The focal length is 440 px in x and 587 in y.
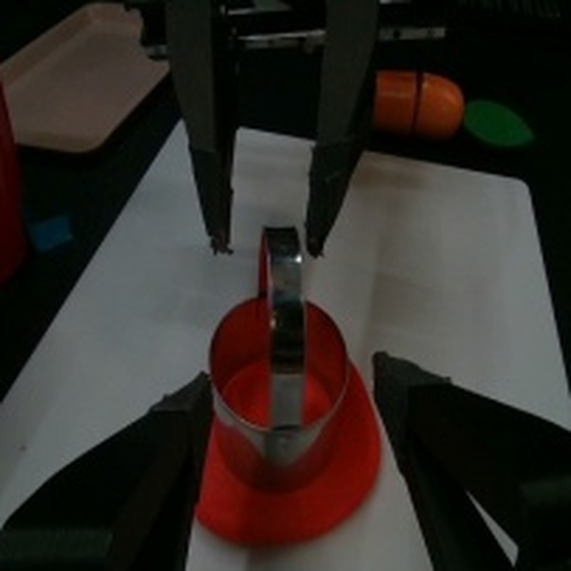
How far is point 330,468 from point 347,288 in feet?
0.296

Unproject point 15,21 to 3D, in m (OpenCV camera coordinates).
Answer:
(-0.287, -0.210, 0.473)

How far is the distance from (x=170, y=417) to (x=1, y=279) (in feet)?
0.647

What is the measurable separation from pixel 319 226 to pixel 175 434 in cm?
9.4

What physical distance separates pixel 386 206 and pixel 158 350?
0.163m

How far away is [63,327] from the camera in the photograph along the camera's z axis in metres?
0.231

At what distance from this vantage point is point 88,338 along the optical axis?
0.227 metres

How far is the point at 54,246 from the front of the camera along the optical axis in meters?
0.268

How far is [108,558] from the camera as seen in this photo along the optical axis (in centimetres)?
6.7

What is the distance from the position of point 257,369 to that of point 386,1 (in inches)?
4.97

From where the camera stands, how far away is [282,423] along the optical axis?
0.505 ft

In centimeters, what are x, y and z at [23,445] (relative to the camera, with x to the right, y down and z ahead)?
(-11.7, 5.3, 19.2)

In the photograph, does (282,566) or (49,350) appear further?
(49,350)

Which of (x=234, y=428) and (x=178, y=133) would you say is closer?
(x=234, y=428)

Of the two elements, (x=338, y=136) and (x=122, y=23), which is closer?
(x=338, y=136)

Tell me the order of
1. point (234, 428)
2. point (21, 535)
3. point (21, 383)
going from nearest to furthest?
1. point (21, 535)
2. point (234, 428)
3. point (21, 383)

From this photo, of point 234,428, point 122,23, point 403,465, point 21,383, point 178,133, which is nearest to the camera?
point 403,465

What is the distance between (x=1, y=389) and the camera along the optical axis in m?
0.208

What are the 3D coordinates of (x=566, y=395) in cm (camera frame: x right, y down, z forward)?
(13.7, 4.0, 21.0)

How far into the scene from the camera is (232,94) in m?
0.198

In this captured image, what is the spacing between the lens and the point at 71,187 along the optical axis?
303 mm

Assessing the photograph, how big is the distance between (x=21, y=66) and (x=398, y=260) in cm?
36.3

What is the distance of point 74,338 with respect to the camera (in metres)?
0.227
